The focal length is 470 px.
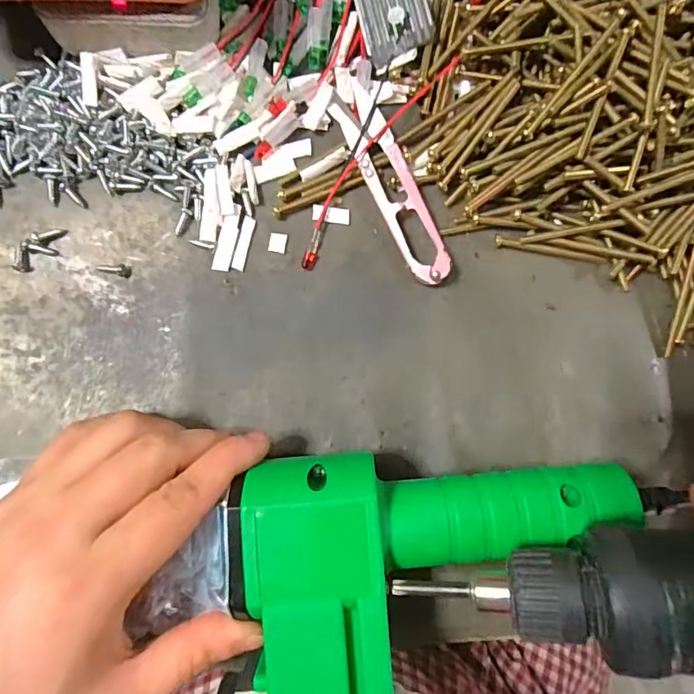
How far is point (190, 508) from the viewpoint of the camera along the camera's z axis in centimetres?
16.4

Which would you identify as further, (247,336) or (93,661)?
(247,336)

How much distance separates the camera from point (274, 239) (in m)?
0.225

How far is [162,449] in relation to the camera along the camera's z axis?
17.3cm

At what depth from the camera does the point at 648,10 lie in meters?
0.210

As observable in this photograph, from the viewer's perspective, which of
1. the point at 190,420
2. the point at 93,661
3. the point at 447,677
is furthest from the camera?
the point at 447,677

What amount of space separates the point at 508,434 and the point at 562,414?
2.8 cm

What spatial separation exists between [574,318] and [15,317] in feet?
0.868

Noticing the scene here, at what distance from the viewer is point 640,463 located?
227 millimetres

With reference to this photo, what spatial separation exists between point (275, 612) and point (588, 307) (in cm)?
19.6

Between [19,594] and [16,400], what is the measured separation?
0.330ft

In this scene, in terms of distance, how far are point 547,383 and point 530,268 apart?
2.25 inches

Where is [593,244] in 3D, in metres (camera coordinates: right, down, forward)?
(0.122, -0.051, 0.232)

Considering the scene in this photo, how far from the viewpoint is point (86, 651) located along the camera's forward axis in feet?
0.469

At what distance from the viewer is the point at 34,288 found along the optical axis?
0.218 m

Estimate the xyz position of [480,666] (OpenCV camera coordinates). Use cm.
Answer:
(9.4, 22.5, 33.3)

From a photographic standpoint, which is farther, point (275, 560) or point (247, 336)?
point (247, 336)

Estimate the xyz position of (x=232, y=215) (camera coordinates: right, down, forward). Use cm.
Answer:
(-5.4, -6.2, 22.2)

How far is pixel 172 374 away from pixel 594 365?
0.666 feet

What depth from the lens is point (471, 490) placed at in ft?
0.602

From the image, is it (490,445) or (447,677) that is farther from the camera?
(447,677)

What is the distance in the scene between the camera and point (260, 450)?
188 mm

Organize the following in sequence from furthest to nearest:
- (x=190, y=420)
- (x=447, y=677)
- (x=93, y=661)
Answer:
(x=447, y=677) → (x=190, y=420) → (x=93, y=661)
